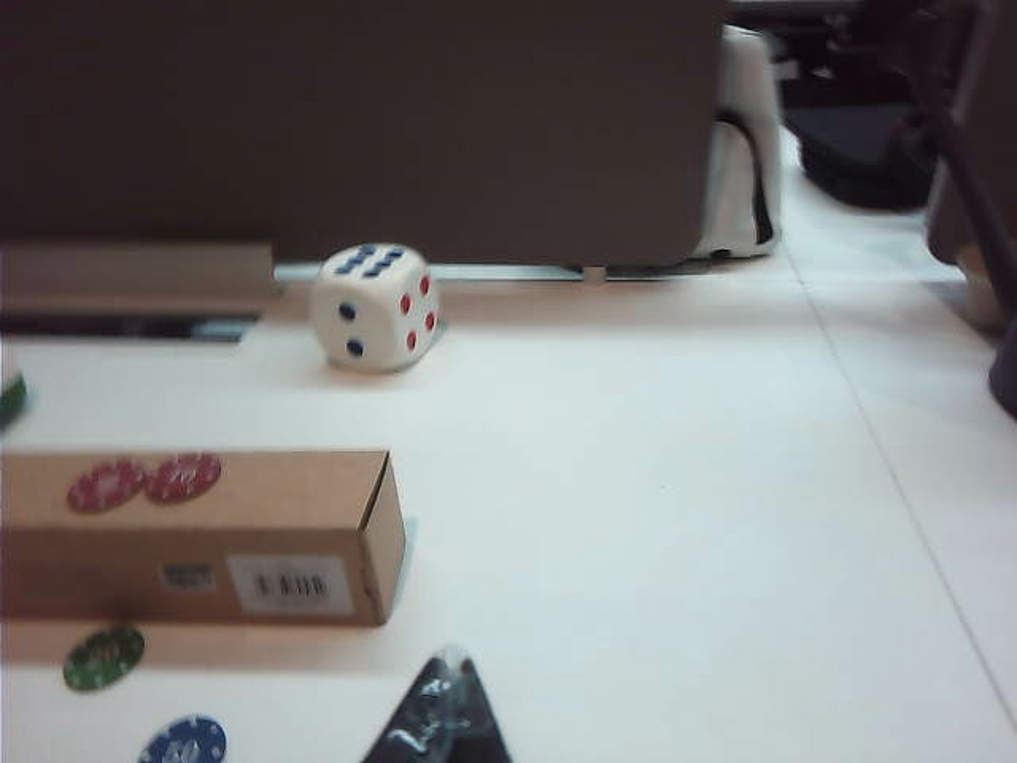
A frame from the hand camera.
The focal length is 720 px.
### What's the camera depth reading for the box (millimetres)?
366 mm

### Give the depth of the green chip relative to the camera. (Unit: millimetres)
378 mm

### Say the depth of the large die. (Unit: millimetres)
567 mm

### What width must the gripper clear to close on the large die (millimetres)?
109 mm

